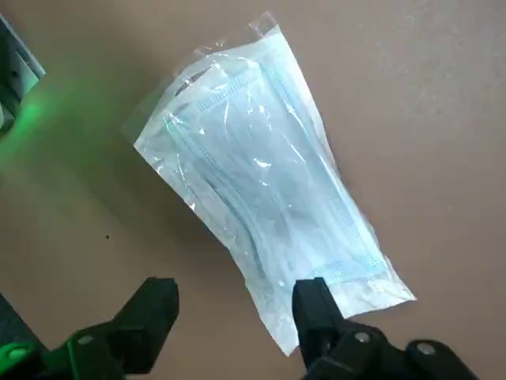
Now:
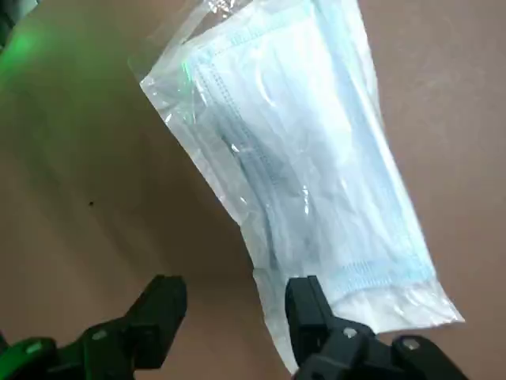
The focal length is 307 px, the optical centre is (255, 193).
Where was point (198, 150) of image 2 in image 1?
[188, 192]
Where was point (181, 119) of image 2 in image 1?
[170, 170]
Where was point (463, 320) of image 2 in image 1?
[415, 298]
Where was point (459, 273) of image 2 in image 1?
[410, 262]
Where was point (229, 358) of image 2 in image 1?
[241, 348]
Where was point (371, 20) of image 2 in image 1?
[310, 74]
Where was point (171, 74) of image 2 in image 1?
[158, 135]
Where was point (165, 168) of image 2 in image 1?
[165, 204]
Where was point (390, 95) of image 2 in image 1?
[333, 130]
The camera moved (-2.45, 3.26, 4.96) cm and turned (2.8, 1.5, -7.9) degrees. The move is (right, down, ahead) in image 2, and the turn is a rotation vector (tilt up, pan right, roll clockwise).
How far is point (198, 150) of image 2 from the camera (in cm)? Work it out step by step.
Match in image 1: (188, 192)
Lens distortion: small
Corrected for the turn = (188, 192) rotated by (-2.8, -1.5, 7.9) degrees = (179, 197)
Shift in y = 197 − 150 = 47 px
Pixels from centre = 197 − 193 = 4 px
Depth = (focal length × move down − pixels from centre × move ahead) ÷ shift = (307 × 3.26 − 4 × 4.96) ÷ 47 = (1000.82 − 19.84) ÷ 47 = 980.98 ÷ 47 = 20.9 cm
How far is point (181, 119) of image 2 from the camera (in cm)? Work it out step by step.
Match in image 1: (170, 170)
Lens distortion: small
Corrected for the turn = (170, 170) rotated by (-2.8, -1.5, 7.9) degrees = (165, 173)
Shift in y = 173 − 119 = 54 px
Pixels from centre = 173 − 193 = -20 px
Depth = (focal length × move down − pixels from centre × move ahead) ÷ shift = (307 × 3.26 − (-20) × 4.96) ÷ 54 = (1000.82 − (-99.2)) ÷ 54 = 1100.02 ÷ 54 = 20.4 cm
